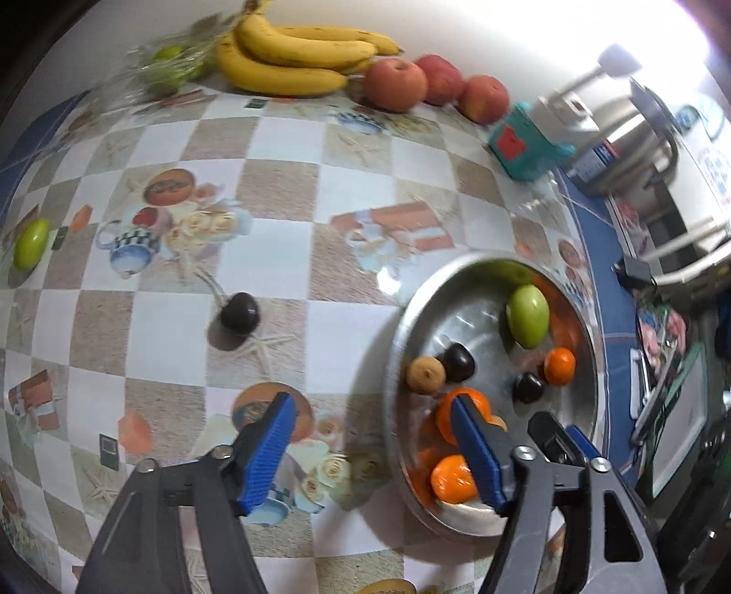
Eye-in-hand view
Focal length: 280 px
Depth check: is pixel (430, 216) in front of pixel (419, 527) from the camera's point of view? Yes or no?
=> No.
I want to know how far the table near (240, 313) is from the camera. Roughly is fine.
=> Maybe 15 centimeters.
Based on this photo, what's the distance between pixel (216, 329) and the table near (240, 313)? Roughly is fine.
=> Around 3 centimeters, point to point.
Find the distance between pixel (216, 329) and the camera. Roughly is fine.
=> Depth: 17 centimeters.
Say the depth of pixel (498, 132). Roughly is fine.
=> 27 centimeters or so.
